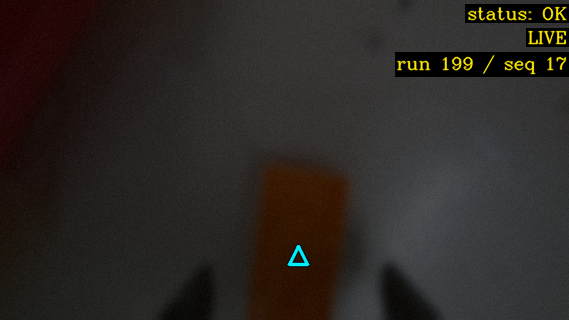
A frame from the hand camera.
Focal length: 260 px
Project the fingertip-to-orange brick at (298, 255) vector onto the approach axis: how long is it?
0.7 cm

